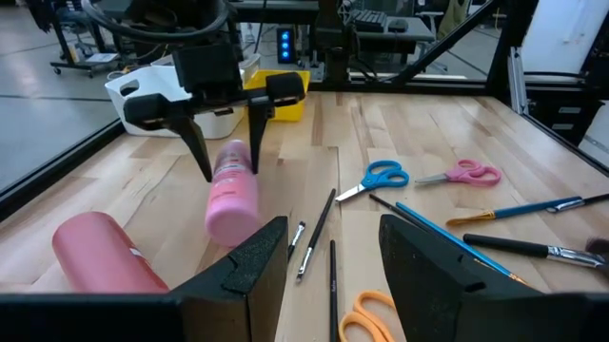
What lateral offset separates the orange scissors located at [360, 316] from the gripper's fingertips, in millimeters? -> Probably 30 millimeters right.
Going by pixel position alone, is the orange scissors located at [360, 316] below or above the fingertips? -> In the image, the orange scissors located at [360, 316] is below the fingertips.
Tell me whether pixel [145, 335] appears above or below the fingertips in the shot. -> Pixel [145, 335] appears below the fingertips in the shot.
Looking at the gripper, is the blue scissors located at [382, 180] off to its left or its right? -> Right, as far as I can tell.
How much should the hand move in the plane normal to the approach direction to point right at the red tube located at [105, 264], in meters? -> The in-plane displacement from the gripper axis to the red tube located at [105, 264] amounts to 0.151 meters left and 0.077 meters down.
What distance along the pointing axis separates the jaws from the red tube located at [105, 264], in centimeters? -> That'd be 8.1 centimeters.
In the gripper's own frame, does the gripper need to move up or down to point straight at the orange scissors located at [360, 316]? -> It's down in the gripper's frame.
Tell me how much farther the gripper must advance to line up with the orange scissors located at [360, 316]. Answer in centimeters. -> 8.6 centimeters ahead.
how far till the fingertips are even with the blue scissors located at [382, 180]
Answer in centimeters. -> 27.1 centimeters or so.
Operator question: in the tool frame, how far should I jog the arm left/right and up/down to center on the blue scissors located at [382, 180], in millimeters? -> Move the gripper 84 millimeters right and 85 millimeters down.
